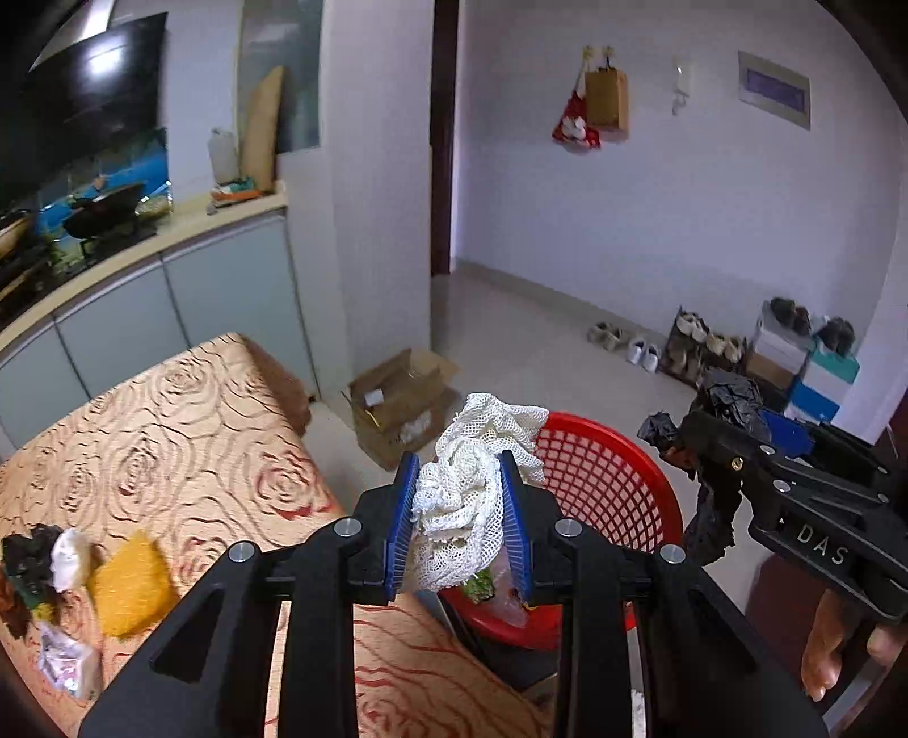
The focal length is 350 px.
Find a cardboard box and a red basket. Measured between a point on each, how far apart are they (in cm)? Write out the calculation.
Cardboard box: pixel (414, 377), depth ≈ 105.3 cm
Red basket: pixel (603, 480), depth ≈ 30.3 cm
Difference in the image plane ≈ 27.9 cm
Depth difference = 105.3 - 30.3 = 75.0 cm
Distance = √(difference in the image plane² + depth difference²) = √(27.9² + 75.0²) = 80.0 cm
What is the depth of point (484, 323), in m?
1.810
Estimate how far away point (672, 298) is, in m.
1.516
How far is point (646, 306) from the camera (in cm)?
164.3
